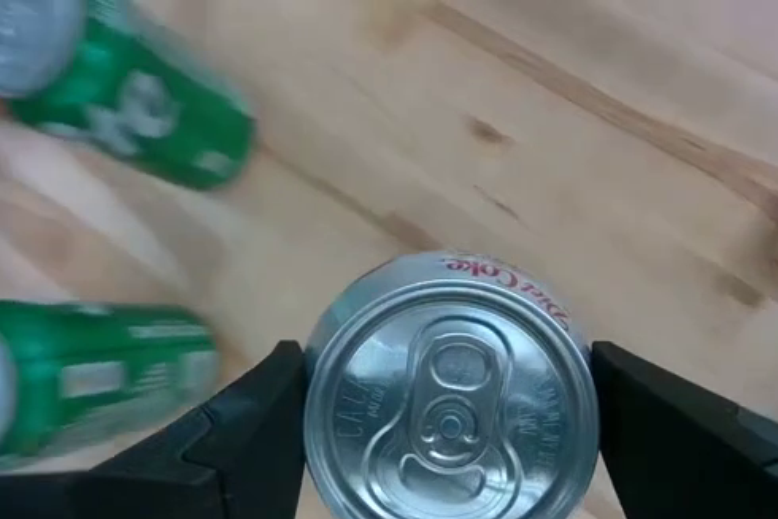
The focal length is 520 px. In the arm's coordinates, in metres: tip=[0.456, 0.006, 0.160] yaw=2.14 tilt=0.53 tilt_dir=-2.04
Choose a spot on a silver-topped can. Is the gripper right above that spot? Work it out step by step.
Silver-topped can: at (453, 415)
Where the gripper would land: (465, 369)
Offset right in the picture ≈ 0.000 m
Offset up in the picture ≈ -0.007 m
Picture right, in the arm's axes = (cos(yaw), sin(yaw)) = (cos(2.14), sin(2.14)) = (-0.539, 0.842)
Picture up, in the arm's axes = (-sin(yaw), cos(yaw)) = (-0.842, -0.539)
Move = offset right · picture right + offset up · picture up = 0.000 · (-0.539, 0.842) + (-0.007) · (-0.842, -0.539) = (0.006, 0.004) m
Target = tip + move = (0.456, 0.006) + (0.006, 0.004) = (0.462, 0.010) m
Length of the move = √(0.006² + 0.004²) = 0.007 m
Lined up (within 0.02 m)? 0.007 < 0.02, so yes
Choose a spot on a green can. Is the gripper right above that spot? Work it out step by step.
Green can: at (43, 378)
Where the gripper would land: (465, 369)
Offset right in the picture ≈ -0.157 m
Offset up in the picture ≈ -0.010 m
Picture right, in the arm's axes = (cos(yaw), sin(yaw)) = (cos(2.14), sin(2.14)) = (-0.539, 0.842)
Picture up, in the arm's axes = (-sin(yaw), cos(yaw)) = (-0.842, -0.539)
Move = offset right · picture right + offset up · picture up = -0.157 · (-0.539, 0.842) + (-0.010) · (-0.842, -0.539) = (0.093, -0.127) m
Target = tip + move = (0.456, 0.006) + (0.093, -0.127) = (0.549, -0.121) m
Length of the move = √(0.093² + (-0.127)²) = 0.157 m
Lined up (within 0.02 m)? 0.157 ≥ 0.02, so no
